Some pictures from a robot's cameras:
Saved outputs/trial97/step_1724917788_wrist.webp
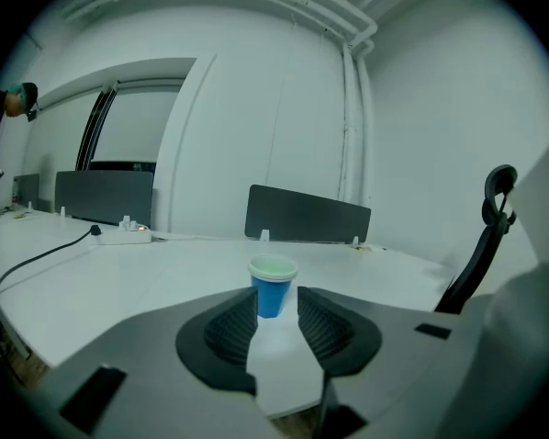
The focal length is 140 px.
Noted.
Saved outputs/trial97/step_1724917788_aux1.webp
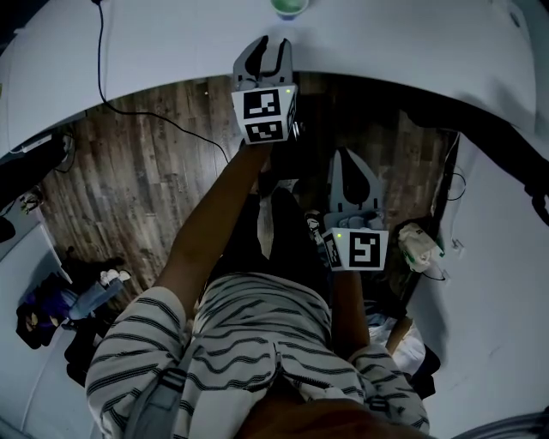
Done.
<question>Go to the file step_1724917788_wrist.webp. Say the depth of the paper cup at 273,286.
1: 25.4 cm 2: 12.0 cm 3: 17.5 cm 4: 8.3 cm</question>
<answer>3</answer>
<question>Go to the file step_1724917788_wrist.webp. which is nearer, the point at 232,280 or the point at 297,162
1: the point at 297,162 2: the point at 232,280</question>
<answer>2</answer>
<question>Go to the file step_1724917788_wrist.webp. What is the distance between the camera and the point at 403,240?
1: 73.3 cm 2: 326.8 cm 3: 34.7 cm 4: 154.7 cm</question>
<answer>1</answer>
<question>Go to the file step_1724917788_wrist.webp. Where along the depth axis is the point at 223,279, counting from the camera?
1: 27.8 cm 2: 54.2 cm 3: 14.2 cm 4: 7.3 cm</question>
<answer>1</answer>
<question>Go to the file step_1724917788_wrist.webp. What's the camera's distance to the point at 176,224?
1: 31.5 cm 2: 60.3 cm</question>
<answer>2</answer>
